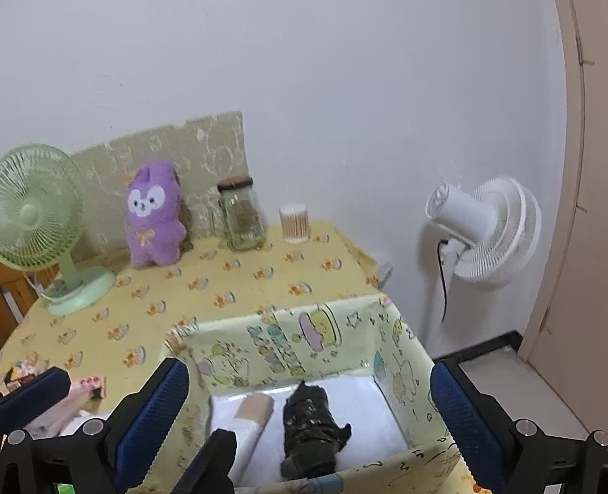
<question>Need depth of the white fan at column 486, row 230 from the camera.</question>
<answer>62.9 cm</answer>
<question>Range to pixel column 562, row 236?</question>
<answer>84.9 cm</answer>
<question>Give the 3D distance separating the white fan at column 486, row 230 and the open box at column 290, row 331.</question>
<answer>57.9 cm</answer>
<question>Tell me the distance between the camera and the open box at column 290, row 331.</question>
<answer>26.1 cm</answer>
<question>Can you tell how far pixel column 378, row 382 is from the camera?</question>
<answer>27.3 cm</answer>
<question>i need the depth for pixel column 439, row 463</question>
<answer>13.3 cm</answer>
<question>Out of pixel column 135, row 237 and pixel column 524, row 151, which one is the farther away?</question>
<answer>Pixel column 524, row 151</answer>
